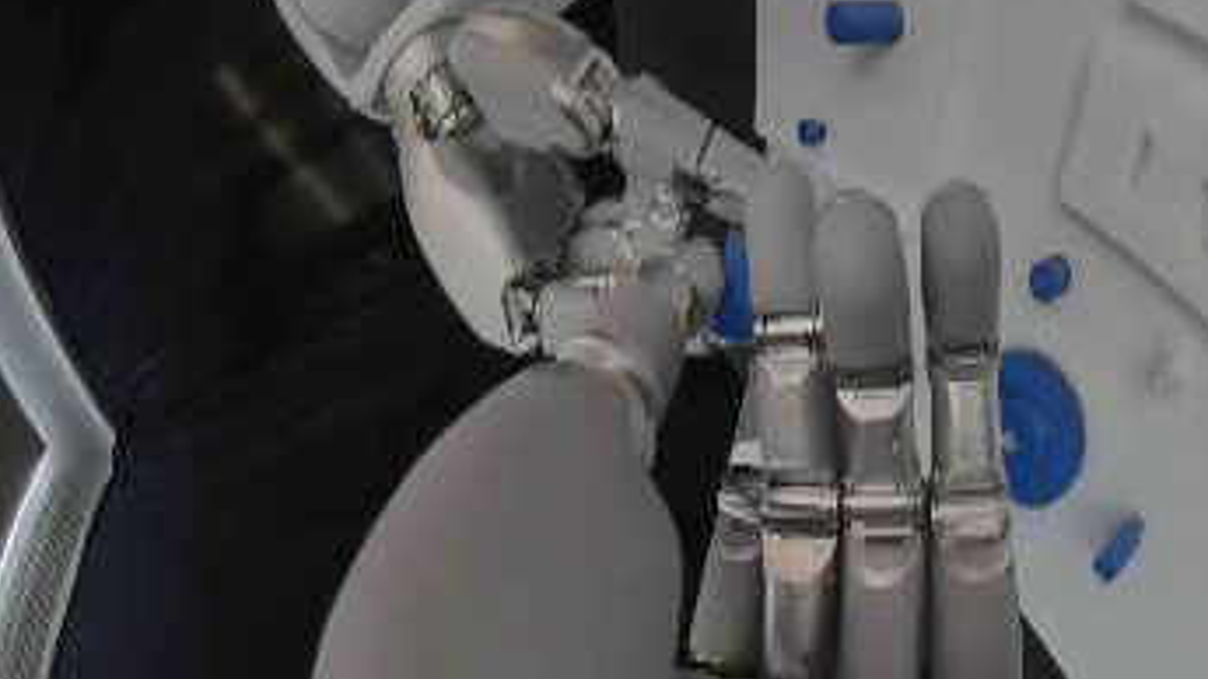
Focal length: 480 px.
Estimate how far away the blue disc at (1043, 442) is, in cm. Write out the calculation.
Physical size ~ 6.1 cm
Endpoints: (1043, 351), (1043, 509)
Size in the image = 509 - 351 = 158 px
Depth = focal length * physical size / size in the image = 480 * 6.1 / 158 = 18.5 cm
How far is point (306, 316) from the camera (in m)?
1.224
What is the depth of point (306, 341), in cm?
117.0
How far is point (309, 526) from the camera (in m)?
0.768
